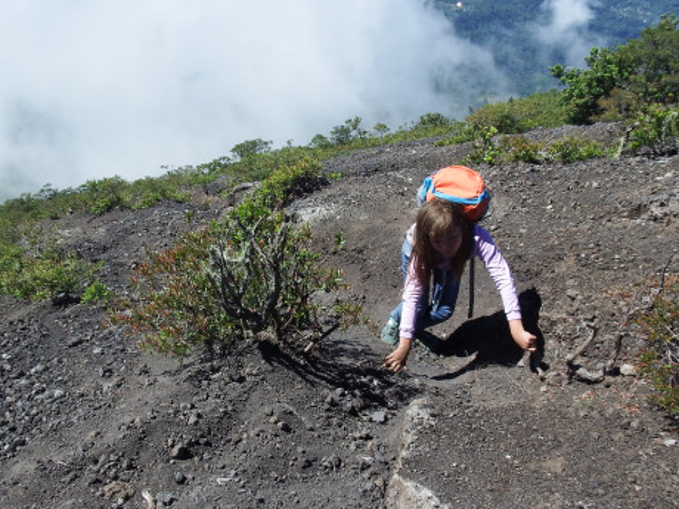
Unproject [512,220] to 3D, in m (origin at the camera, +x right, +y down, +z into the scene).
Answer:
(2.17, -0.42, 6.93)

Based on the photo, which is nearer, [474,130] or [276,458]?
[276,458]

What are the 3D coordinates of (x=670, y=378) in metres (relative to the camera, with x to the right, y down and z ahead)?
(2.01, 0.76, 3.41)

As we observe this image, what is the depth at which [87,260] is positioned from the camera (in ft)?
28.6

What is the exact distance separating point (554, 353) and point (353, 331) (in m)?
2.04

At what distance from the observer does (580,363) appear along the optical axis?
3.95 meters

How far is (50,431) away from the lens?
12.9ft

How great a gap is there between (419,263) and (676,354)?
1668 millimetres

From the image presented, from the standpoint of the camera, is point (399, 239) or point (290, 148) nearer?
point (399, 239)

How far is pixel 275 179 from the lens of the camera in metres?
9.91

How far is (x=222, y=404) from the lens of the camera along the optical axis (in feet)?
12.2

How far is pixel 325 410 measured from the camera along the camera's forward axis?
12.4 ft

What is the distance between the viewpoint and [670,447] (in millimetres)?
3133

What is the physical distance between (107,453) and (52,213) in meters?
12.0

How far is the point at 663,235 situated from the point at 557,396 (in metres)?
2.33

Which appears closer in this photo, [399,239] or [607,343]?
[607,343]

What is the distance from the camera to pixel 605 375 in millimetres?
3797

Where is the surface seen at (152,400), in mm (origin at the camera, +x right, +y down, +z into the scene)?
(-1409, 1102, 3884)

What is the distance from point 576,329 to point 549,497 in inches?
68.6

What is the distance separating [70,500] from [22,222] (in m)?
12.7

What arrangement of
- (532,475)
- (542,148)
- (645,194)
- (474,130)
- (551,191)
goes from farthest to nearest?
(474,130) → (542,148) → (551,191) → (645,194) → (532,475)

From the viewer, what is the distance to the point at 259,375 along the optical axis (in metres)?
4.04

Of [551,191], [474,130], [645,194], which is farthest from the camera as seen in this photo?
[474,130]
